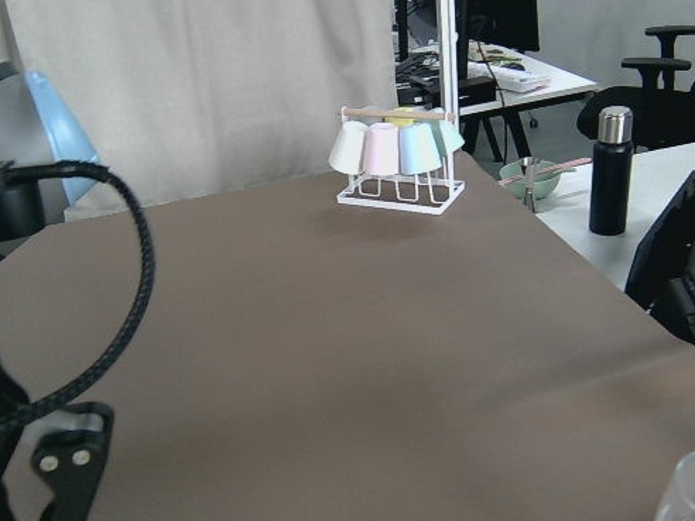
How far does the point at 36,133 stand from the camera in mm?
298

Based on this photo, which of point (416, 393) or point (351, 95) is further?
point (351, 95)

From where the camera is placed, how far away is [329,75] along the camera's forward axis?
1923mm

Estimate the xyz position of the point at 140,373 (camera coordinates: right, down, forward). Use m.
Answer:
(-0.283, 0.155, 0.904)

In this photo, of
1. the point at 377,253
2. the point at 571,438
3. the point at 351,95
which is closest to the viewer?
the point at 571,438

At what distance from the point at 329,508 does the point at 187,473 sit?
173 mm

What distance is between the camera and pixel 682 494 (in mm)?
398

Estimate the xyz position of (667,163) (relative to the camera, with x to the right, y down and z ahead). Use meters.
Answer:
(0.754, -0.230, 1.525)

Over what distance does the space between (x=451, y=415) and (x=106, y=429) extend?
0.580m

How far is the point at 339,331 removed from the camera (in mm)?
933

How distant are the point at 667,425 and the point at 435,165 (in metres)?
0.632

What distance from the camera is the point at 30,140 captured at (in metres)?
0.296

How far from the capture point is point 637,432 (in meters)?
0.702

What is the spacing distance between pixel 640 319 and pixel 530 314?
0.142 metres

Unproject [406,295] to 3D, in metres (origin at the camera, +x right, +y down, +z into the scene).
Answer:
(0.089, 0.054, 0.993)

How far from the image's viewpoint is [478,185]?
1.317 metres

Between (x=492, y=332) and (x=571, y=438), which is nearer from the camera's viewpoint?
(x=571, y=438)

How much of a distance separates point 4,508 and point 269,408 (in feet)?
1.929

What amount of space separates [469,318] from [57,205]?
2.306 feet

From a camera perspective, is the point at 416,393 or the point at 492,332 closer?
the point at 416,393

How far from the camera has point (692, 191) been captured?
102.9cm

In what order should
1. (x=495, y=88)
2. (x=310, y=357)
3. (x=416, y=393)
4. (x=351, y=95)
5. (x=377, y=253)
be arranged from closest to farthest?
(x=416, y=393)
(x=310, y=357)
(x=377, y=253)
(x=351, y=95)
(x=495, y=88)

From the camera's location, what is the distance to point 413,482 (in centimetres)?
68.2
